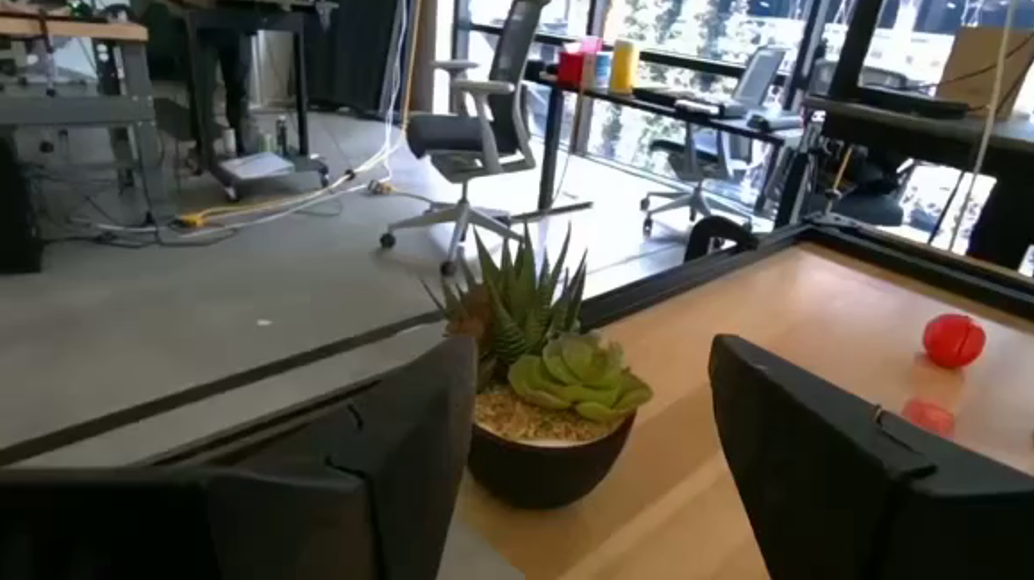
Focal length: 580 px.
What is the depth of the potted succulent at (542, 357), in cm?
31.7
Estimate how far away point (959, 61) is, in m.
1.032
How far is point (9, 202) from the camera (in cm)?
217.1
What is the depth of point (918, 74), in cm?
281.0
